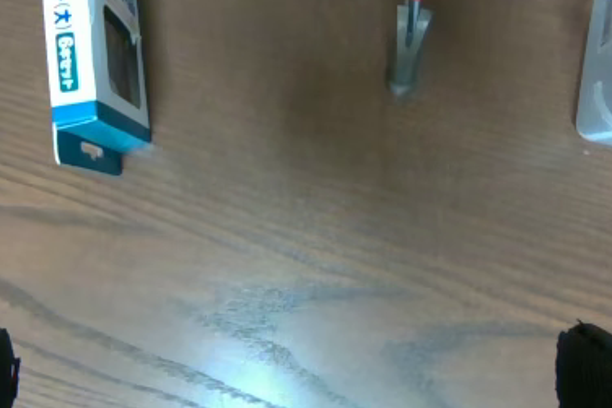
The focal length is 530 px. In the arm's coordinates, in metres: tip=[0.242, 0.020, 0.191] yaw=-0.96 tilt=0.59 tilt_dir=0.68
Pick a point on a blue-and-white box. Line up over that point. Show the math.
Blue-and-white box: at (91, 26)
Where the gripper would land: (310, 273)
Gap right in the picture ≈ -0.099 m
Gap up in the picture ≈ 0.113 m
Picture right, in the arm's axes = (cos(yaw), sin(yaw)) = (cos(-0.96), sin(-0.96)) = (0.574, -0.819)
Picture up, in the arm's axes = (-sin(yaw), cos(yaw)) = (0.819, 0.574)
Move = gap right × picture right + gap up × picture up = -0.099 × (0.574, -0.819) + 0.113 × (0.819, 0.574) = (0.036, 0.146) m
Target = tip + move = (0.242, 0.020) + (0.036, 0.146) = (0.278, 0.166) m
Length of the move = √(0.036² + 0.146²) = 0.150 m
Lined up already (within 0.02 m)? 0.150 ≥ 0.02, so no
